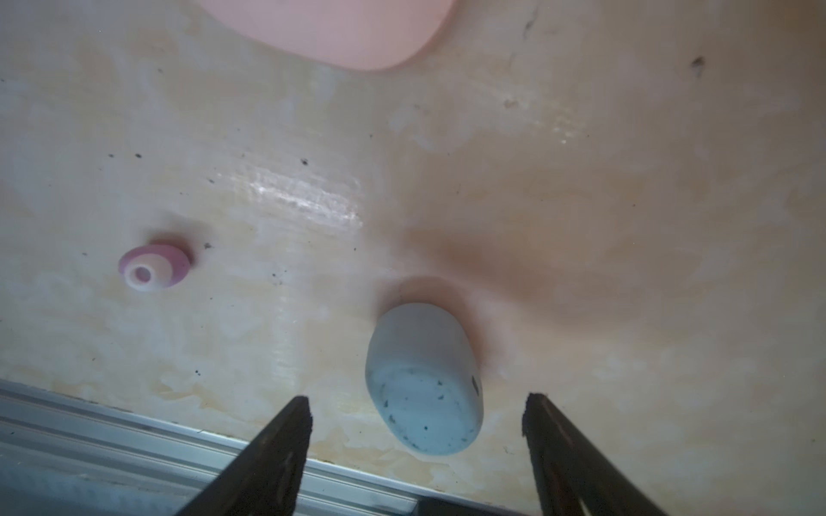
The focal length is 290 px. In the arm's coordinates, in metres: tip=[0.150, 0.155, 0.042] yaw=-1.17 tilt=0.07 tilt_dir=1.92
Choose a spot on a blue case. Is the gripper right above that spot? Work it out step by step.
Blue case: at (425, 379)
Spot straight below the gripper: (418, 395)
Gap right in the image ≈ 0.002 m
Gap up in the image ≈ 0.007 m
Image right, in the arm's axes = (cos(yaw), sin(yaw)) = (cos(-1.17), sin(-1.17)) = (0.390, -0.921)
Image up, in the arm's axes = (-sin(yaw), cos(yaw)) = (0.921, 0.390)
Move = gap right × image right + gap up × image up = 0.002 × (0.390, -0.921) + 0.007 × (0.921, 0.390) = (0.007, 0.001) m
Goal = tip + move = (0.150, 0.155) + (0.007, 0.001) = (0.157, 0.156) m
Length of the move = √(0.007² + 0.001²) = 0.007 m
Lined up (within 0.02 m)? 0.007 < 0.02, so yes
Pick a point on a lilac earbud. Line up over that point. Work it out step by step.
Lilac earbud: at (154, 267)
Spot straight below the gripper: (418, 395)
Gap right in the image ≈ -0.091 m
Gap up in the image ≈ 0.039 m
Image right, in the arm's axes = (cos(yaw), sin(yaw)) = (cos(-1.17), sin(-1.17)) = (0.390, -0.921)
Image up, in the arm's axes = (-sin(yaw), cos(yaw)) = (0.921, 0.390)
Move = gap right × image right + gap up × image up = -0.091 × (0.390, -0.921) + 0.039 × (0.921, 0.390) = (0.000, 0.099) m
Goal = tip + move = (0.150, 0.155) + (0.000, 0.099) = (0.150, 0.254) m
Length of the move = √(0.000² + 0.099²) = 0.099 m
Already lined up (within 0.02 m)? 0.099 ≥ 0.02, so no
